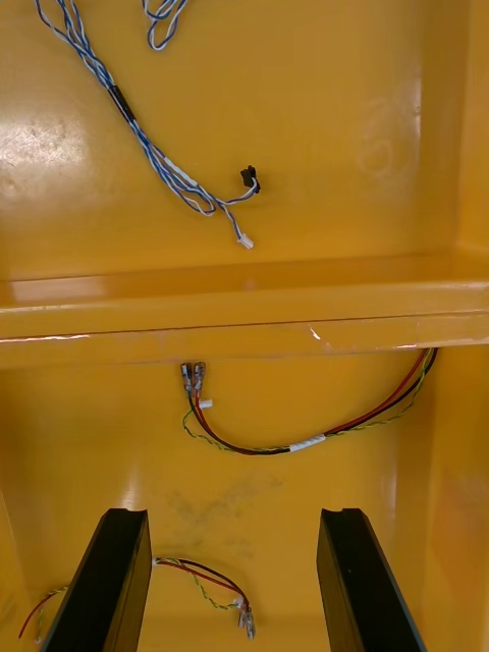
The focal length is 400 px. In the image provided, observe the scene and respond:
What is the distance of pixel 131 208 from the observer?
0.756 feet

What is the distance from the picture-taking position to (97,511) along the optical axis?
28.5 centimetres

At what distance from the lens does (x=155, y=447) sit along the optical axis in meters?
0.269

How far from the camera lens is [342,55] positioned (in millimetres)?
206

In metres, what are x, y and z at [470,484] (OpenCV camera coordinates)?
(0.131, 0.089, 0.222)

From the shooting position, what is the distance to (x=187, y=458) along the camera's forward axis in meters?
0.271

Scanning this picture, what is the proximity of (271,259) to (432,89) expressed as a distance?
0.400ft

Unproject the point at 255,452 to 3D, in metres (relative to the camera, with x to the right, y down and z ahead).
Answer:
(0.013, 0.083, 0.262)

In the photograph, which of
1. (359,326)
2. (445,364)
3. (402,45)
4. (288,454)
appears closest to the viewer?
(359,326)

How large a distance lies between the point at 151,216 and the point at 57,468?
18.4 cm

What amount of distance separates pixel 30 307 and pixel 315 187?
16.0 centimetres

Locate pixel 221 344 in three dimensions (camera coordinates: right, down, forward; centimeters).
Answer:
(-0.6, 0.9, 18.3)

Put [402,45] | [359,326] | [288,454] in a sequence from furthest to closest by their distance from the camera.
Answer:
[288,454]
[402,45]
[359,326]

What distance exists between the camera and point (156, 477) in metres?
0.275

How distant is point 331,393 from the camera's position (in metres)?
0.255

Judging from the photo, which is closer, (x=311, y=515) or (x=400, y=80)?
(x=400, y=80)

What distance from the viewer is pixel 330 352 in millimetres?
182

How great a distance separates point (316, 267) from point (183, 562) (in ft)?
0.764

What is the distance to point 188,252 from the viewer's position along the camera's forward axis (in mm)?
235

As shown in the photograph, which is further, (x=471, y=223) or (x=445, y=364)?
(x=445, y=364)

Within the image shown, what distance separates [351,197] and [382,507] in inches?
8.15

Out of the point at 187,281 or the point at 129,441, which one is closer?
the point at 187,281

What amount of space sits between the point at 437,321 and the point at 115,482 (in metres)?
0.228
